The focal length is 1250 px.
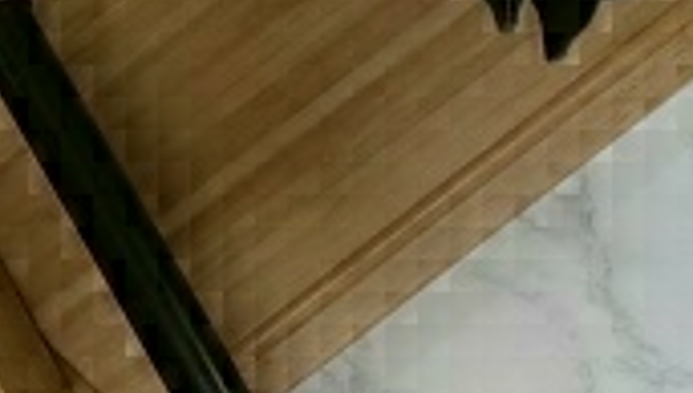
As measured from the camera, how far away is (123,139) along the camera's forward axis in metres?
0.449

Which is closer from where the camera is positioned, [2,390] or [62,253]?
[2,390]

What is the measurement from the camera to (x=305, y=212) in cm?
44.6

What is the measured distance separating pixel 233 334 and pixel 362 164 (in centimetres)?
7.6

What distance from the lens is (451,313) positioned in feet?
1.499

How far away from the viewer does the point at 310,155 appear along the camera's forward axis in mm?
449

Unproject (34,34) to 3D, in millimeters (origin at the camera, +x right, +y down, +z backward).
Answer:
(-96, -50, -384)

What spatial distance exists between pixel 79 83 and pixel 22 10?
2.70 inches

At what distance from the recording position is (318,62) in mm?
453

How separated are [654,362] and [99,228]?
20.8 centimetres

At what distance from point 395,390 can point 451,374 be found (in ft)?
0.070

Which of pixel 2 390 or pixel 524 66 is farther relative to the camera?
pixel 524 66

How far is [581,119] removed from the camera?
45.9 centimetres

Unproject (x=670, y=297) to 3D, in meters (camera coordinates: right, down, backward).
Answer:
(0.116, 0.037, -0.455)

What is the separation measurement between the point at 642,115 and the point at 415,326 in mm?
113

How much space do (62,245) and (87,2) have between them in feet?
0.295

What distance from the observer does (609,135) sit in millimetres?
460

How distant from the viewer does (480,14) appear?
454 millimetres

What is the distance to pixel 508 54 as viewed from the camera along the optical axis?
1.488 ft

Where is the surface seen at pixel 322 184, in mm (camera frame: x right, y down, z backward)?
(-9, -4, -447)
